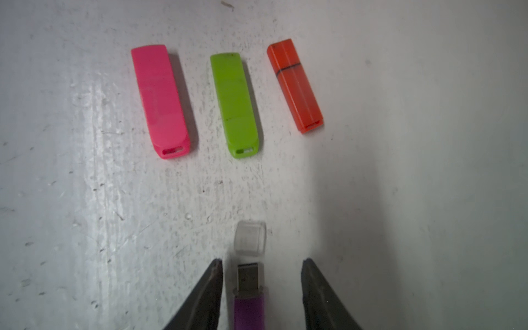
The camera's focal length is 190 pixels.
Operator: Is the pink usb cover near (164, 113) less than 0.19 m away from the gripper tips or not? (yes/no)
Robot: Yes.
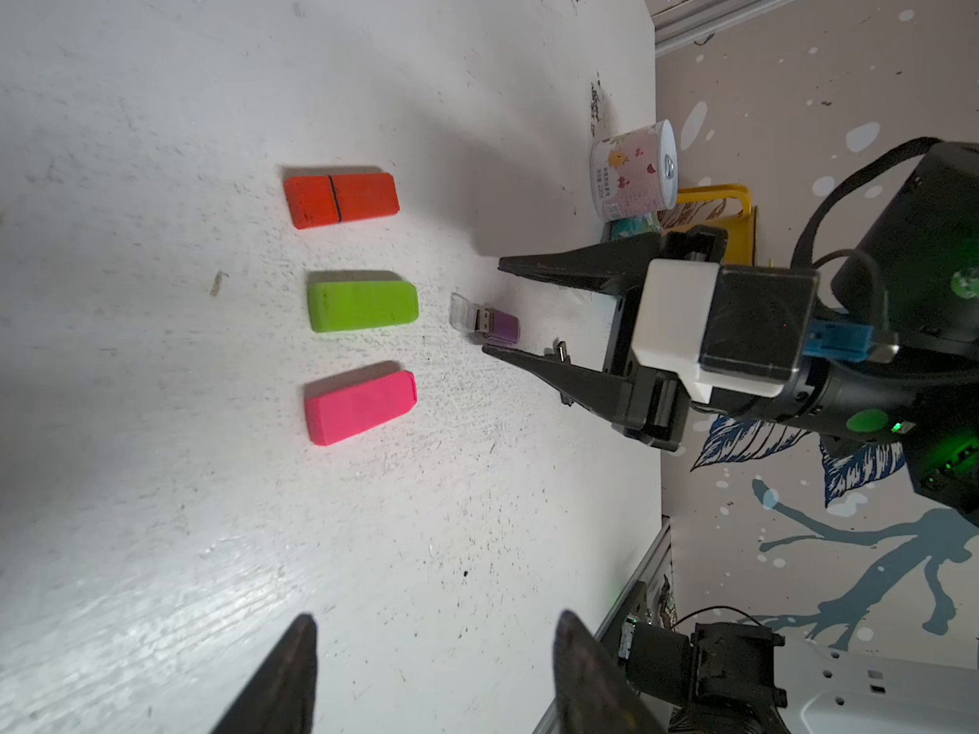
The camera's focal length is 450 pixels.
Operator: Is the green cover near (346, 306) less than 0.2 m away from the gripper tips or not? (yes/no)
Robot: Yes.
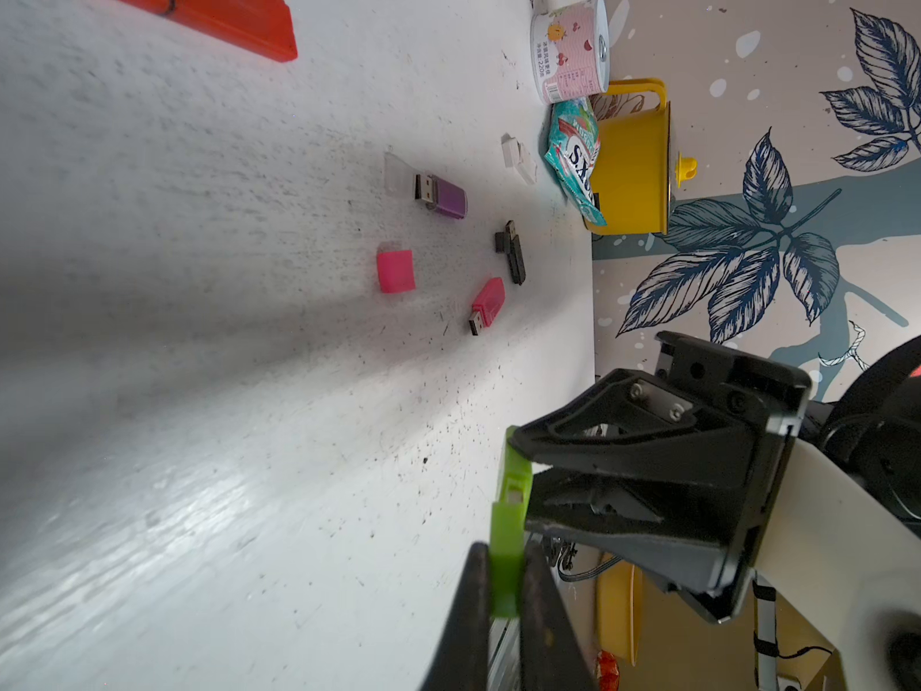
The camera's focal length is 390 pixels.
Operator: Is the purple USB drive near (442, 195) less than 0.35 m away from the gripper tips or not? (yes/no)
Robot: Yes.
